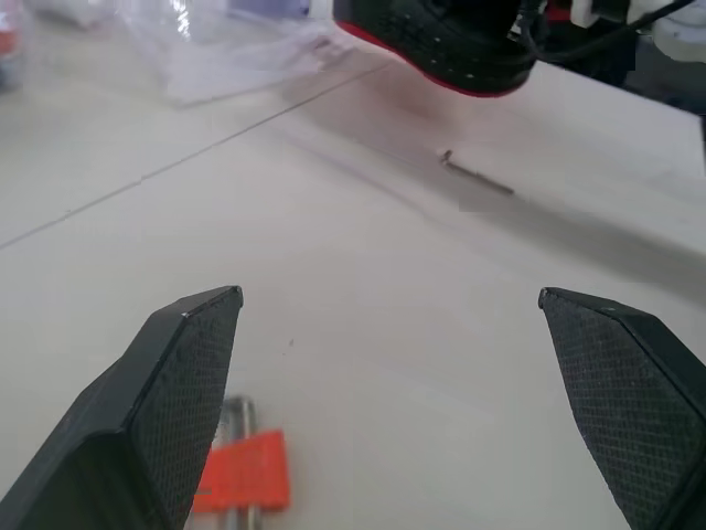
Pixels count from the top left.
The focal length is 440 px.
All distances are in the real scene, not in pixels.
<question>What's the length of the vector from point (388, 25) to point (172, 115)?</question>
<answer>Approx. 18.3 cm.</answer>
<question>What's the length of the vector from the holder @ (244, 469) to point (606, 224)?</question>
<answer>Approx. 33.0 cm.</answer>
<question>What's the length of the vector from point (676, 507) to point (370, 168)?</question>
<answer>Approx. 30.8 cm.</answer>
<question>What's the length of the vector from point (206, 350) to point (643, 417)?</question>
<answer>Approx. 7.3 cm.</answer>
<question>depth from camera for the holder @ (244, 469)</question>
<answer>Approx. 16.2 cm.</answer>
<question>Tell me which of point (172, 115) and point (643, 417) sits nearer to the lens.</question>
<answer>Point (643, 417).</answer>
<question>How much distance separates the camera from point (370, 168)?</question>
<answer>Approx. 34.5 cm.</answer>
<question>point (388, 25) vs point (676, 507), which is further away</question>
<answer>Point (388, 25).</answer>
